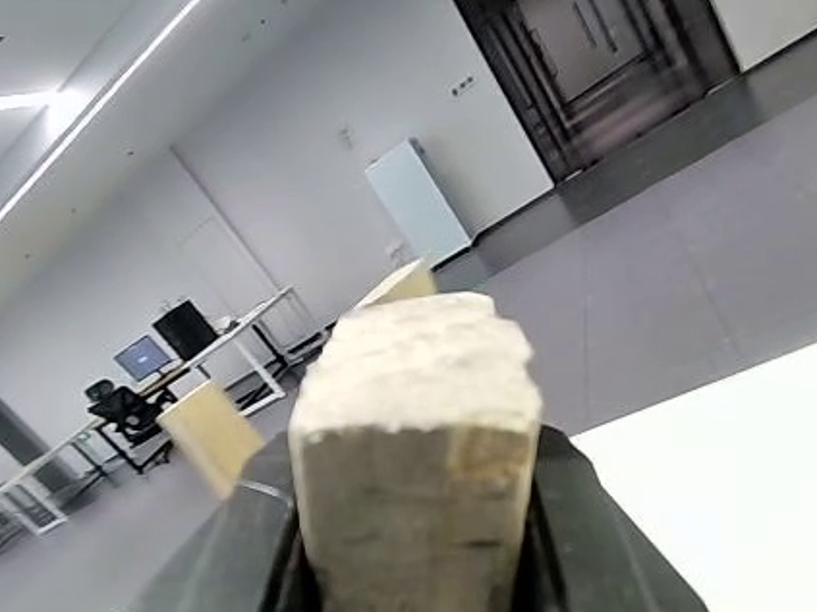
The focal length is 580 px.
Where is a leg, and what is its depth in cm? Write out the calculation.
Pixel: (418, 475)
Endpoints: (306, 556), (518, 556)
Size in pixels = 518 - 306 = 212 px
Actual size ≈ 2.4 cm
Depth = focal length * actual size / size in pixels = 580 * 2.4 / 212 = 6.6 cm
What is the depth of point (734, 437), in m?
0.40
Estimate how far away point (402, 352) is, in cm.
6.9
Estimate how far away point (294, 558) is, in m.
0.06
